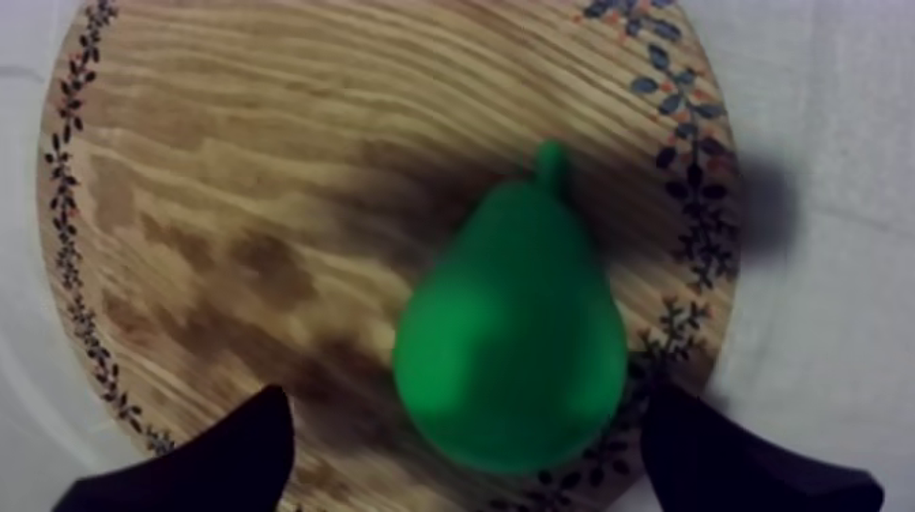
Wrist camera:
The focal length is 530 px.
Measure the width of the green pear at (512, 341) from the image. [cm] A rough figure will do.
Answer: ~6 cm.
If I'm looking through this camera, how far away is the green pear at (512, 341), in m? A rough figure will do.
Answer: ~0.13 m.
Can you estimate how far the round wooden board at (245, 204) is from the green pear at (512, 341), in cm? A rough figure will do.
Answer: ~13 cm.
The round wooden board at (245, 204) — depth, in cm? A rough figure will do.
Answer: ~20 cm.
